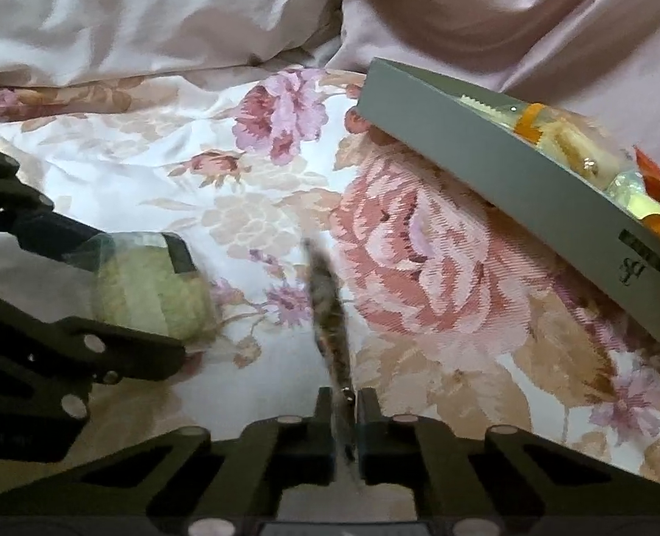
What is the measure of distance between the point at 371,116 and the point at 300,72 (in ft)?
0.405

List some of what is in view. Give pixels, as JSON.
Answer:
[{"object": "dark packet", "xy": [330, 319]}]

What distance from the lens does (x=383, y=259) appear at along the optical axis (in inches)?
10.09

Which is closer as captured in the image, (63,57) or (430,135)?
(430,135)

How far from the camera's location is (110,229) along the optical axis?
0.717 ft

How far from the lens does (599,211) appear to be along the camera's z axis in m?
0.164

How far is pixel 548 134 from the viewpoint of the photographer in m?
0.197

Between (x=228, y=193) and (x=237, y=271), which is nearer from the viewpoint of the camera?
(x=237, y=271)

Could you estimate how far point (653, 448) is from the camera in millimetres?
158

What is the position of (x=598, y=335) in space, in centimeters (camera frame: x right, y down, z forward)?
(12.7, 3.1, 18.4)

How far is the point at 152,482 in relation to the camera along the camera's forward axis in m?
0.065

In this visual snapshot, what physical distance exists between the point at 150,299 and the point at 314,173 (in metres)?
0.179

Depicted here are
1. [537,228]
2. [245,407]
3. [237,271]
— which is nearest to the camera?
[245,407]

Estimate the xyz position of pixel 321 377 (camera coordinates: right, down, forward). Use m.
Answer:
(-0.004, 0.046, 0.186)

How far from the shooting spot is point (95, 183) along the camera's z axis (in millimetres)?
244

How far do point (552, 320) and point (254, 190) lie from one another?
0.196 meters

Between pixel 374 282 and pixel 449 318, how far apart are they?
4.5cm

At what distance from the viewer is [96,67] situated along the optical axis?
0.983ft
